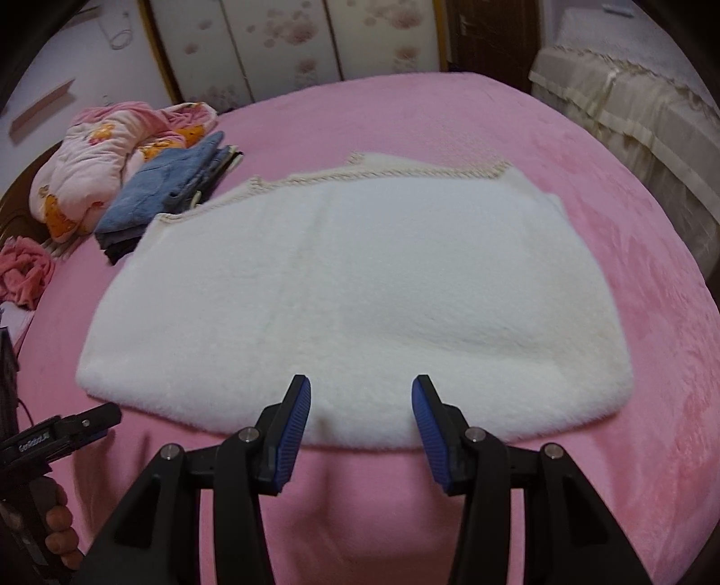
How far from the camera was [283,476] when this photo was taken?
0.224 ft

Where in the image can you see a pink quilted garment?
(107, 157)

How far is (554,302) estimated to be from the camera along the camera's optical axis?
6.98 inches

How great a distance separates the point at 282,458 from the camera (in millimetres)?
71

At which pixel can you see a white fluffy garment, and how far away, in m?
[355, 288], 0.218 m

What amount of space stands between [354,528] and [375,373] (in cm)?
10.0

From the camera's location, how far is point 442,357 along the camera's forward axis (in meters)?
0.175

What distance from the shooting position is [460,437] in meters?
0.074

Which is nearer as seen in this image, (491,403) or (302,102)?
(491,403)

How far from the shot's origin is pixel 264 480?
61mm

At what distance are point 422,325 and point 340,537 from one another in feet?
0.496

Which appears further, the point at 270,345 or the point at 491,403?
the point at 270,345

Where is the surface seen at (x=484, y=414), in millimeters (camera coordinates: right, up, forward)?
(76, -64, 148)

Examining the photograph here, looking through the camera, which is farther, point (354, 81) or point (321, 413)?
point (354, 81)

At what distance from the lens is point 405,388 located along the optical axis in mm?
167

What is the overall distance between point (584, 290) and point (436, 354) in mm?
142

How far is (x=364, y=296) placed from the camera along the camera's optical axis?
0.699 ft

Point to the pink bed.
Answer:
[630, 269]

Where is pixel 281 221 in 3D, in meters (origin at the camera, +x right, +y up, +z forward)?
(-0.085, 0.095, 0.280)

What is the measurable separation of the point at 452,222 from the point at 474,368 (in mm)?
144
